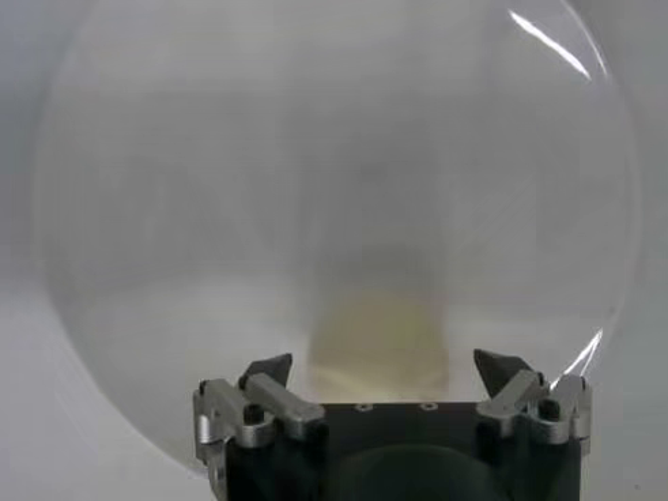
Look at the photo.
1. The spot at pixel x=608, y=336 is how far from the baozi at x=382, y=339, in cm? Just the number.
14.7
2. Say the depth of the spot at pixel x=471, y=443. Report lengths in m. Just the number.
0.141
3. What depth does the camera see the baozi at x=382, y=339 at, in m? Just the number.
0.253
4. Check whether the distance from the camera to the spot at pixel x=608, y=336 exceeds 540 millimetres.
No
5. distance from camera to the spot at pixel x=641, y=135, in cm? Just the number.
26.5
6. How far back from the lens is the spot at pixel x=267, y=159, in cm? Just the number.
24.2
